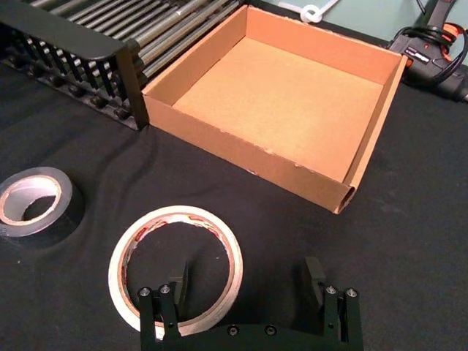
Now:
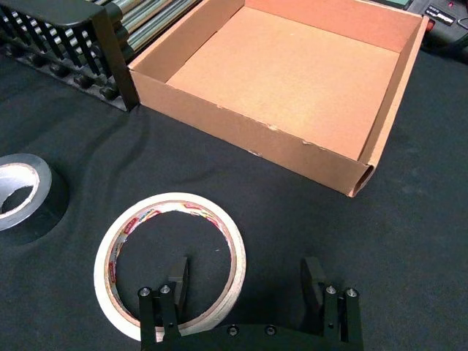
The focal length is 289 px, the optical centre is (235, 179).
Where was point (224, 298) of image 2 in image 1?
[223, 300]
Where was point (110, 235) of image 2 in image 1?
[123, 242]
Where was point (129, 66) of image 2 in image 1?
[142, 91]
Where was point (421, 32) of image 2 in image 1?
[400, 69]
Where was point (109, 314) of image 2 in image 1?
[122, 312]
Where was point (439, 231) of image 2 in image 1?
[411, 245]
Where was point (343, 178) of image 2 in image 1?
[329, 197]
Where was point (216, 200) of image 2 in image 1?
[217, 213]
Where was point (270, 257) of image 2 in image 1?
[264, 264]
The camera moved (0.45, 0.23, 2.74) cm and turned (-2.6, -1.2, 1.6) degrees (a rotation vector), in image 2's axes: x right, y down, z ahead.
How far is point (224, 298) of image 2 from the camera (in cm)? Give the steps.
Match in image 1: (223, 300)
Lens distortion: small
Corrected for the turn = (223, 300) rotated by (2.6, 1.2, -1.6) degrees = (232, 285)
Parallax in y = 285 − 298 = -13 px
Pixels from centre = 285 − 179 = 106 px
Depth = (focal length × move down − pixels from centre × move ahead) ÷ parallax = (289 × 0.23 − 106 × 2.74) ÷ (-13) = (66.47 − 290.44) ÷ (-13) = -223.97 ÷ (-13) = 17.2 cm
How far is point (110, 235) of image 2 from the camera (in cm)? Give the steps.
Match in image 1: (123, 242)
Lens distortion: small
Corrected for the turn = (123, 242) rotated by (2.6, 1.2, -1.6) degrees = (132, 231)
Parallax in x = 132 − 110 = 22 px
Pixels from centre = 132 − 235 = -103 px
Depth = (focal length × move right − pixels from centre × move ahead) ÷ parallax = (289 × 0.45 − (-103) × 2.74) ÷ 22 = (130.05 − (-282.22)) ÷ 22 = 412.27 ÷ 22 = 18.7 cm
